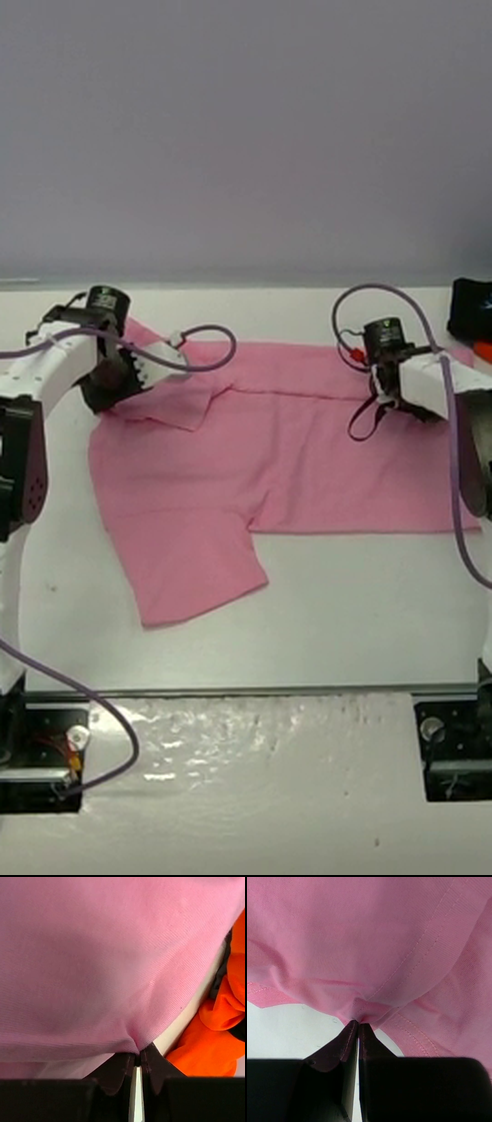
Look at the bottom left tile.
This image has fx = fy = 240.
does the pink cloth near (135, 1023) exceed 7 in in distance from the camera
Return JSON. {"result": false}
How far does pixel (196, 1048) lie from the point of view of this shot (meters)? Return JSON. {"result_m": 0.249}
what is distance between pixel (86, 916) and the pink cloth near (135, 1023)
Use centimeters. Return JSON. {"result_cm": 5.1}
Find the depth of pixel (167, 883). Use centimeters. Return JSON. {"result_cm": 8.7}
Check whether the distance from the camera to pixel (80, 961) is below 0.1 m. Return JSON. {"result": true}
